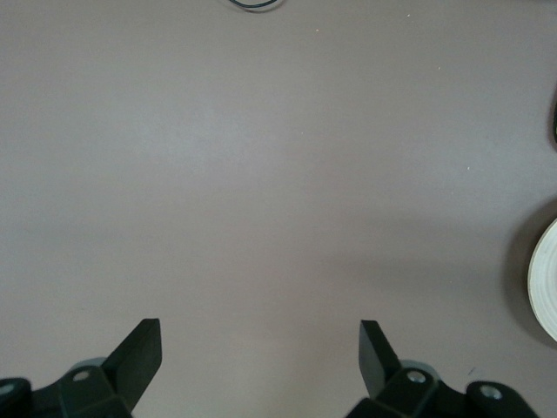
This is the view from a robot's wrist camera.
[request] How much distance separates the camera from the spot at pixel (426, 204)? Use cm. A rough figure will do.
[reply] 60
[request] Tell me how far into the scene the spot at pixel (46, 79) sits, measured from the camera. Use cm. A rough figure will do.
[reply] 63
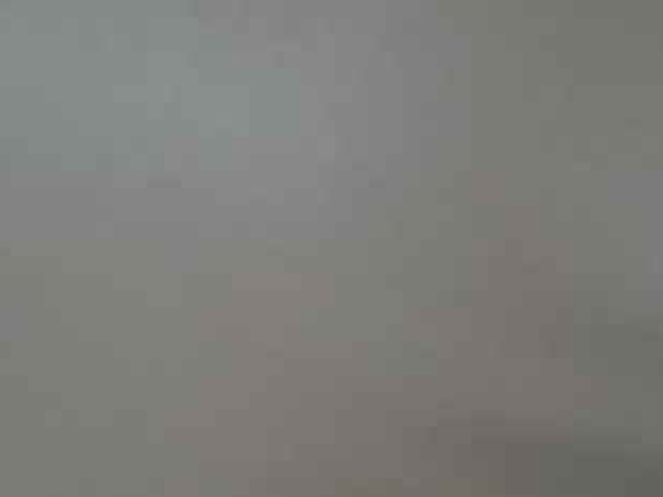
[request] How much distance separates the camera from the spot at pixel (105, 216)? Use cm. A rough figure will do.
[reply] 60
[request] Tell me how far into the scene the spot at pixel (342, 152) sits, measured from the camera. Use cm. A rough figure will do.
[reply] 57
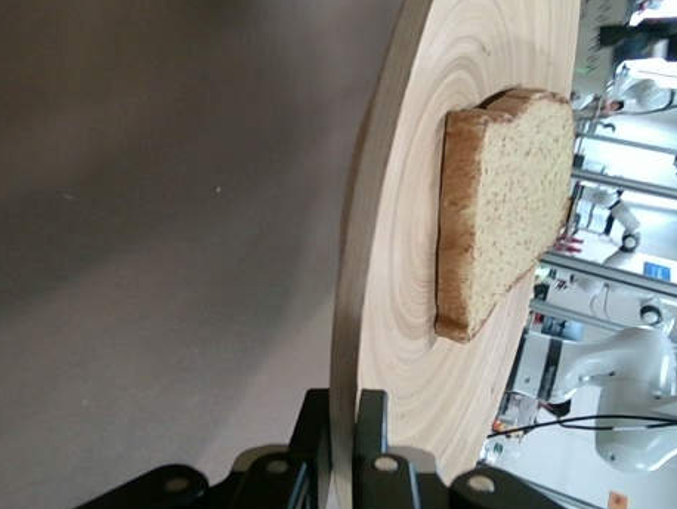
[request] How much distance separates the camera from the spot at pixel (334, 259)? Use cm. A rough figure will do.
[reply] 46
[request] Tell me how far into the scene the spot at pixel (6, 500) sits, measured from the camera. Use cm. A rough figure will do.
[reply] 23
